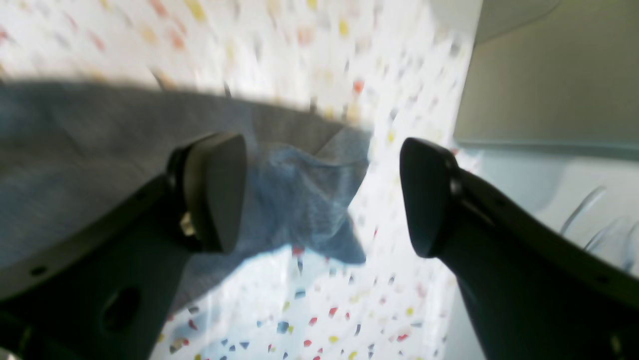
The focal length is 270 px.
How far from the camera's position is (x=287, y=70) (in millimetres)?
251

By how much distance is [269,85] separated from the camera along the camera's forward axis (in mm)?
250

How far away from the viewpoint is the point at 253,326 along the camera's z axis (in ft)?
0.92

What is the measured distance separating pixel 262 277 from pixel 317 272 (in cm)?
5.7

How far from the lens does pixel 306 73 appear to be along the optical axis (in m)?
0.26

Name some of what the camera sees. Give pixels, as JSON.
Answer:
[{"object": "grey fabric", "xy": [304, 195]}]

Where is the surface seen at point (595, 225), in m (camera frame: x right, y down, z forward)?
(0.397, 0.064, 0.388)

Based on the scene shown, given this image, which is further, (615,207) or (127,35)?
(615,207)

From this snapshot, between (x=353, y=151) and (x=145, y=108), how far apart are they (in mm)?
186

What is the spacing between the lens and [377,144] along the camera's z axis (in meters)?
0.28

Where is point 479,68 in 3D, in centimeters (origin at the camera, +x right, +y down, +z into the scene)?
(16.1, -11.3, 27.6)

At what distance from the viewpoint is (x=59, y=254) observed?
0.05m

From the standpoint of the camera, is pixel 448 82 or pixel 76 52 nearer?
pixel 76 52

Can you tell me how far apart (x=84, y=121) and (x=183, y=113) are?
75mm

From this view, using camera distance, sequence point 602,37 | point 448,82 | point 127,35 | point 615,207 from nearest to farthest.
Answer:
point 602,37 < point 127,35 < point 448,82 < point 615,207

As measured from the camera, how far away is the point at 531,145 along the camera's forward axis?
0.22 metres

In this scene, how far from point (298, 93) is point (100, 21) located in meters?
0.16

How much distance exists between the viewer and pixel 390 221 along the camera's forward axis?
0.30 m
